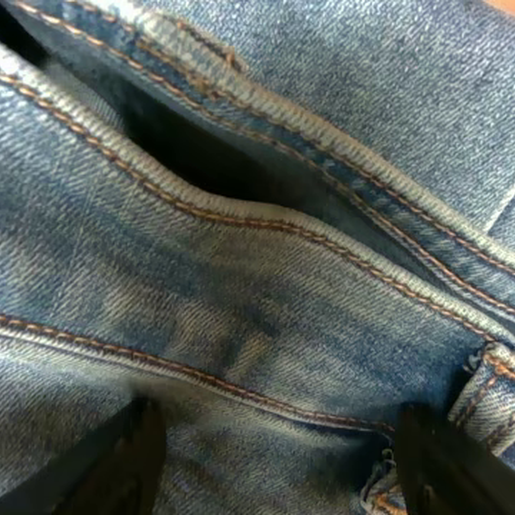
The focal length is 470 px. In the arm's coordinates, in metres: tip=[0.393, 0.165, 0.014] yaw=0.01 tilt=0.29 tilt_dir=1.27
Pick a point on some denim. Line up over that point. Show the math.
Denim: pixel (59, 283)
Going straight down, the gripper lands at: (275, 425)
Offset right in the image ~ -0.037 m
Offset up in the image ~ 0.032 m
Image right, in the arm's axes = (cos(yaw), sin(yaw)) = (cos(0.01), sin(0.01)) = (1.000, 0.010)
Image up, in the arm's axes = (-sin(yaw), cos(yaw)) = (-0.010, 1.000)
Move = offset right * image right + offset up * image up = -0.037 * (1.000, 0.010) + 0.032 * (-0.010, 1.000) = (-0.037, 0.032) m
Goal = tip + move = (0.393, 0.165) + (-0.037, 0.032) = (0.356, 0.197) m
Length of the move = sqrt((-0.037)**2 + 0.032**2) = 0.049 m
Already lined up (within 0.02 m)? 0.049 >= 0.02, so no
